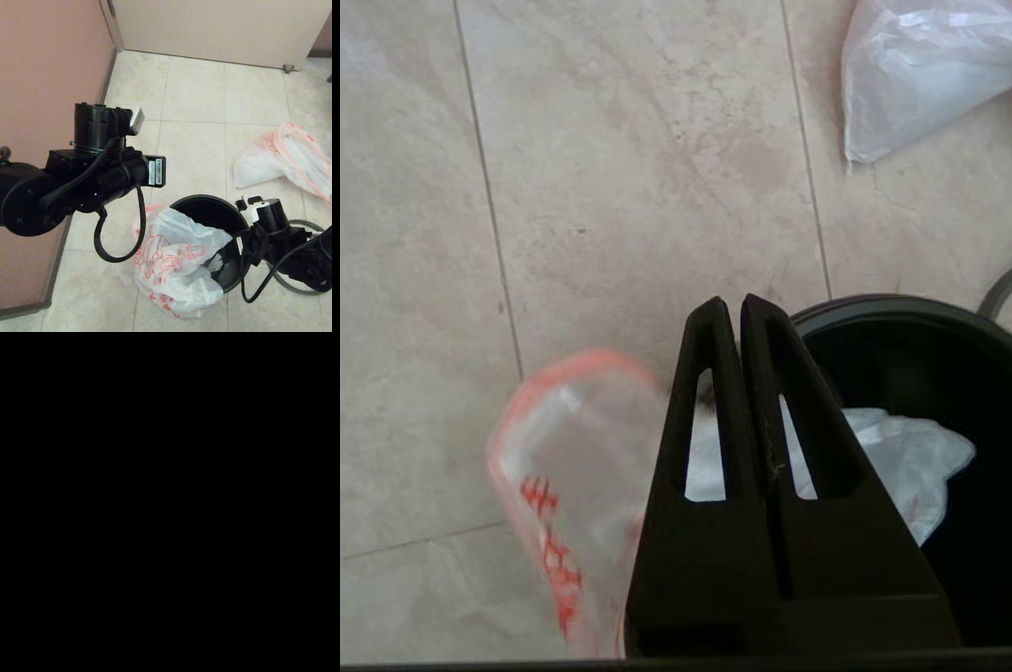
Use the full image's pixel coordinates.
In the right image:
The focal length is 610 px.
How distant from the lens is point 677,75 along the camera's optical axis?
57.2 centimetres

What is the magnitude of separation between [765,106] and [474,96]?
26.8cm

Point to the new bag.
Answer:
[554,467]

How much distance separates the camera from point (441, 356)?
55.7cm

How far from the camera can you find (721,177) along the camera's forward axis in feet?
1.94

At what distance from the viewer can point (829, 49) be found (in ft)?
1.96

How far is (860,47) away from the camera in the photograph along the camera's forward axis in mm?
528

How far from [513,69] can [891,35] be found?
1.088 feet

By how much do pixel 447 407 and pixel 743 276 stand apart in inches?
11.91

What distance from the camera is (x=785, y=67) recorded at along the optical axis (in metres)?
0.59

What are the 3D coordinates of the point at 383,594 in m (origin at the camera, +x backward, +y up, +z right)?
(-0.546, -0.232, -0.263)

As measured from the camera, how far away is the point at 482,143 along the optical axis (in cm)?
54.4

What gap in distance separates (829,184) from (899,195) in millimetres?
79

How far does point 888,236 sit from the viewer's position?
0.63 meters

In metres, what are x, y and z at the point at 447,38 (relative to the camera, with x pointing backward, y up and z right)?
(-0.533, 0.258, -0.198)
